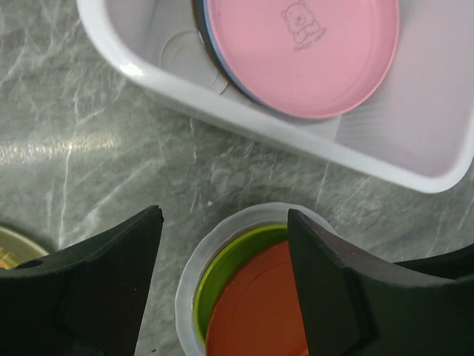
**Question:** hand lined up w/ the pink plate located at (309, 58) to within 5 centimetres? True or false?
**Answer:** false

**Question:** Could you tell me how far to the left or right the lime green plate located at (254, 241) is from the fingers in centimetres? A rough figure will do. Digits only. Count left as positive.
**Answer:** -2

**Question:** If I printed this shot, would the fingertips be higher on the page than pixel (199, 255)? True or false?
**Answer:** true

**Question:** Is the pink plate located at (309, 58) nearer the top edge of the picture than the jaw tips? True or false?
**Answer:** true

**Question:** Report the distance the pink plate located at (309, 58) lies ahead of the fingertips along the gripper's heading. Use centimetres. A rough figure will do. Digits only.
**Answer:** 20

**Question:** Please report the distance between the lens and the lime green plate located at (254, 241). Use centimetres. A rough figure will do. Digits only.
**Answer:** 27

